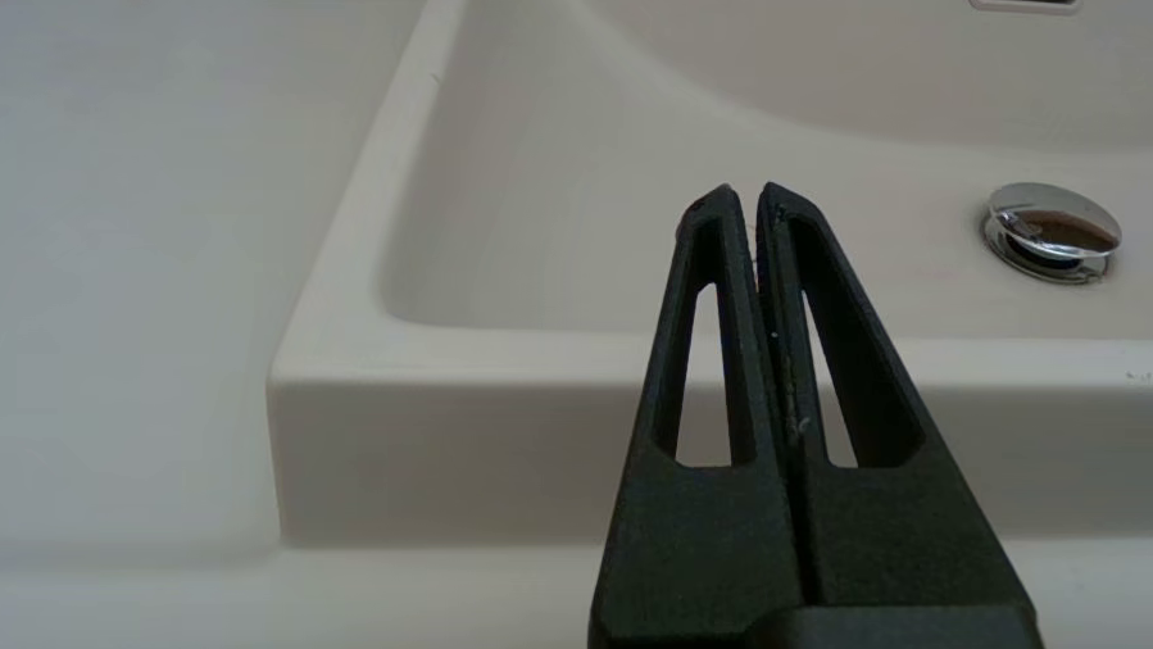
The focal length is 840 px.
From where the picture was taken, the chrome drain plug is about 43.2 cm away.
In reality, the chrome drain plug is 6.8 cm wide.
